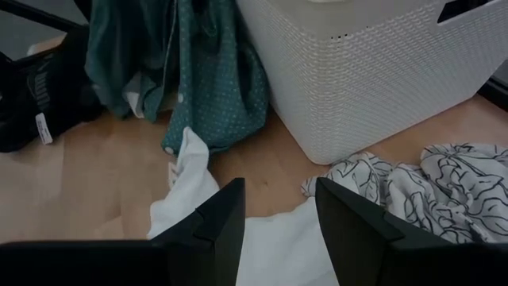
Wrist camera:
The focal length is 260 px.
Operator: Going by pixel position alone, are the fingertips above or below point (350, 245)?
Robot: Above.
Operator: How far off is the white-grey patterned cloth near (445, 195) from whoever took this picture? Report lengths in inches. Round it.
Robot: 9 in.
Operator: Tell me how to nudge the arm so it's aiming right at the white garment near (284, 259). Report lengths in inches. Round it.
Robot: 1 in right and 6 in down.
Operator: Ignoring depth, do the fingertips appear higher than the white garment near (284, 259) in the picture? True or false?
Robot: True.
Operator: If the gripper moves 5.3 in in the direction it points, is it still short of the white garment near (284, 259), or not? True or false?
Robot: False.
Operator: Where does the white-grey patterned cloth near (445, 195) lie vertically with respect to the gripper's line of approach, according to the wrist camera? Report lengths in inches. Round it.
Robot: 3 in down.
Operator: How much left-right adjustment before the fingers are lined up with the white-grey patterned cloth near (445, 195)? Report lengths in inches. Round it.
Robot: 6 in right.
